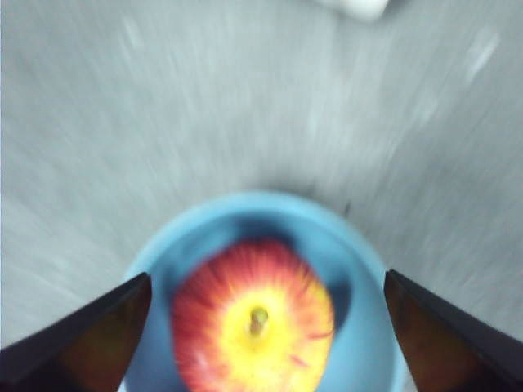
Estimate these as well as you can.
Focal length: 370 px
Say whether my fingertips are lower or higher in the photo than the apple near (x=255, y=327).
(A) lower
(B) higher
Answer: B
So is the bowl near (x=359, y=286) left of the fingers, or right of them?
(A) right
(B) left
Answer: A
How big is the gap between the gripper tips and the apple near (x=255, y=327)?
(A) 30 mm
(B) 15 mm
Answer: A
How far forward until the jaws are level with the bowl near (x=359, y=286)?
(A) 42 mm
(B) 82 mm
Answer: A
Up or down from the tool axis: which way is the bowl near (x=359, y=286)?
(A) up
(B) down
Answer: B
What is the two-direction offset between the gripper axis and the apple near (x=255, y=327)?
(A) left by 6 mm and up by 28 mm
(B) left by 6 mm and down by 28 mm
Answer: B
